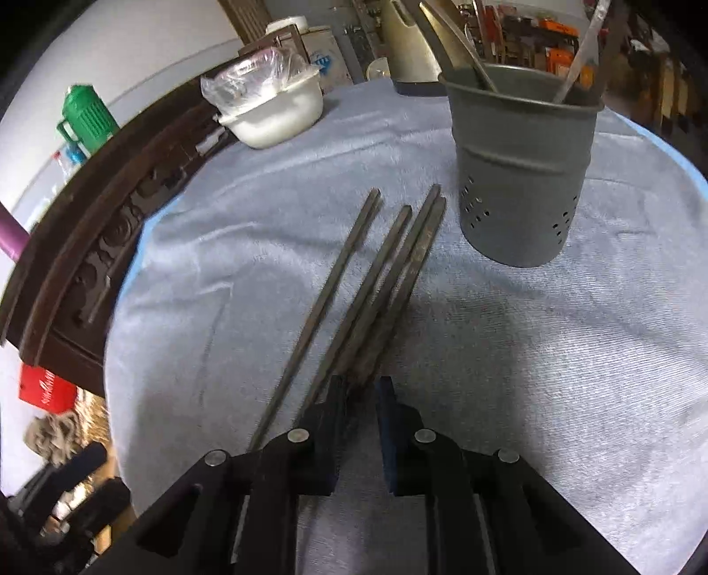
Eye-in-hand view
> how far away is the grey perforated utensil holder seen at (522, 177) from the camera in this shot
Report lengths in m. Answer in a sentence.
The z-distance from the camera to the grey perforated utensil holder seen at (522, 177) is 0.088 metres.
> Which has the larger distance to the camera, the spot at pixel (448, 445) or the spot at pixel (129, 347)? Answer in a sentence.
Checking the spot at pixel (448, 445) against the spot at pixel (129, 347), the farther from the camera turns out to be the spot at pixel (129, 347).
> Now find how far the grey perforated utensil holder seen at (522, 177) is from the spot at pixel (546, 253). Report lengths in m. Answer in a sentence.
Between the spot at pixel (546, 253) and the grey perforated utensil holder seen at (522, 177), the distance is 0.056 metres.
